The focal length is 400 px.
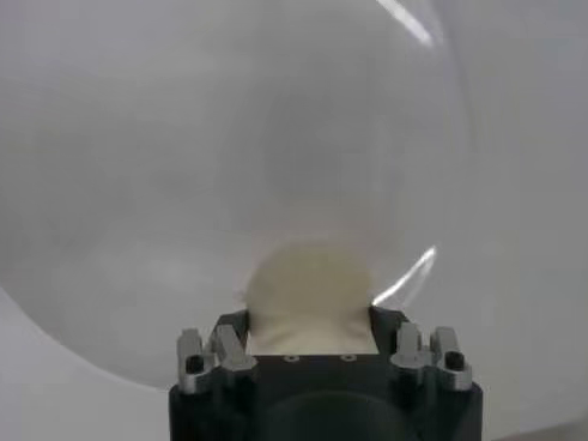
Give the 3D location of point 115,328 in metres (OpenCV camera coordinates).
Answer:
(-0.114, 0.069, 0.249)

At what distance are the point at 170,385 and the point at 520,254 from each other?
0.297 metres

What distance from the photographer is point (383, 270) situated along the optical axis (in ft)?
0.984

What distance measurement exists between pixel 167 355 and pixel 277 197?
5.07 inches

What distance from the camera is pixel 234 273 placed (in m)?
0.268

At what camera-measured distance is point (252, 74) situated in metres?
0.256

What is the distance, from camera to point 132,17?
23.1 centimetres

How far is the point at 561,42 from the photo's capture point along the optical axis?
32.3 centimetres

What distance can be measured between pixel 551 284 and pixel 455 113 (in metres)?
0.181

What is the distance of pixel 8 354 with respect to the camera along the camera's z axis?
0.237 m

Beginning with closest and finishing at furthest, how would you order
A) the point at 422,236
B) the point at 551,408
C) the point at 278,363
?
the point at 278,363 < the point at 422,236 < the point at 551,408

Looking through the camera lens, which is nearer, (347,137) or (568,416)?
(347,137)

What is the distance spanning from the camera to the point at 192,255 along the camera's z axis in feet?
0.849

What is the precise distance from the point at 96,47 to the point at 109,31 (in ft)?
0.039

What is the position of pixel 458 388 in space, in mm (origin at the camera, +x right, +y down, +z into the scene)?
(61, 62, 144)

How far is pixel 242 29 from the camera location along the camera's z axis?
24.9cm

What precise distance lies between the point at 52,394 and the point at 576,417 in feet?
1.488

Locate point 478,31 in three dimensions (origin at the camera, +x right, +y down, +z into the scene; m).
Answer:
(0.141, -0.144, 0.301)

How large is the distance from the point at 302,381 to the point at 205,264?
0.135 meters

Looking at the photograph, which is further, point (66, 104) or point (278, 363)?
point (66, 104)

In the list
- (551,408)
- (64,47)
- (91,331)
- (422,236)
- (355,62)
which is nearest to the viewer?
(64,47)

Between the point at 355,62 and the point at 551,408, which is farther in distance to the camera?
the point at 551,408

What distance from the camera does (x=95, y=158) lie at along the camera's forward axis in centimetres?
23.6
